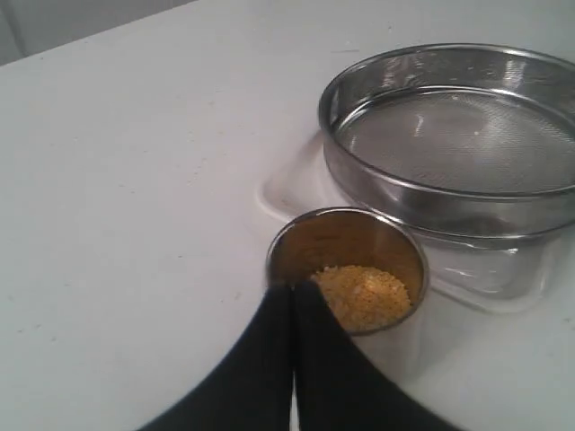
the sieve located at x=450, y=139 distance from fingertips: 0.287 m
